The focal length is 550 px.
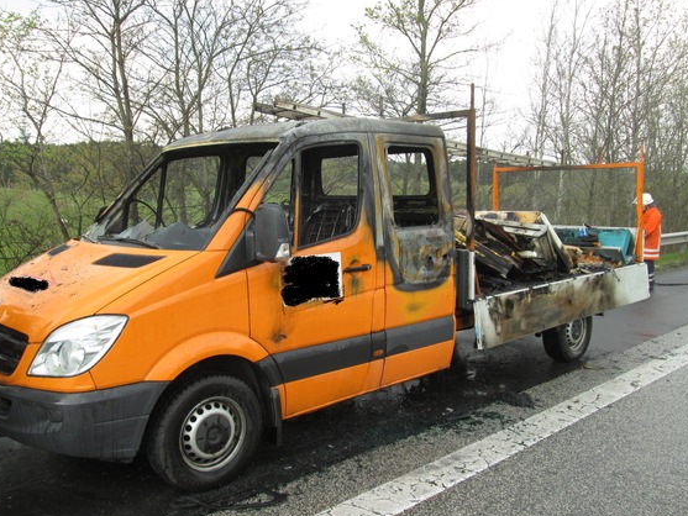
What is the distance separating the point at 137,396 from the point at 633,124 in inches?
694

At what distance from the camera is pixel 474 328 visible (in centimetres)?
450

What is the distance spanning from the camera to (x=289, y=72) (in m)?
10.6

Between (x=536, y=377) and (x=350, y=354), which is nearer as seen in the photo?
(x=350, y=354)

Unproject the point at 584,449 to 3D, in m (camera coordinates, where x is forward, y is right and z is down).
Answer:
(3.77, 1.63, 1.30)

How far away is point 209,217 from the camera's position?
11.7ft

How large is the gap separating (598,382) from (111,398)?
4354 mm

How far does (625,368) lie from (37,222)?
697 cm

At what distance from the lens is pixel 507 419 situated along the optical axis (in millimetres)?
4300

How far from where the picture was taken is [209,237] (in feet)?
10.4

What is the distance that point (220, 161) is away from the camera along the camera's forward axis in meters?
4.15

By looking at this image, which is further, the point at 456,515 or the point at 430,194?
the point at 430,194

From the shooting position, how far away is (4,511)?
288 cm

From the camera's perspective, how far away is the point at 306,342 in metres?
3.47

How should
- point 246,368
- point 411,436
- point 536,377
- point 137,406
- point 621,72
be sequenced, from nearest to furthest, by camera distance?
point 137,406
point 246,368
point 411,436
point 536,377
point 621,72

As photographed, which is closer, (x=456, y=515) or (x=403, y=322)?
(x=456, y=515)

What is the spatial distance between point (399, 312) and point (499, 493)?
1328mm

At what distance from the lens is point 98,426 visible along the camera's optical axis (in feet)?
8.89

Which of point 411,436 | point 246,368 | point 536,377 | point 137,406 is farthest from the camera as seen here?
point 536,377

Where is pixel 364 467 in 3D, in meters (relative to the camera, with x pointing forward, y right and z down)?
(3.47, 0.13, 1.32)

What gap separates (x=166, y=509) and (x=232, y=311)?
111cm

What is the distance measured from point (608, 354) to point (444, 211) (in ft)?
10.4

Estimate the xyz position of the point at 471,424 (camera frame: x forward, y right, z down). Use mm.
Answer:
(4196, 963, 1259)
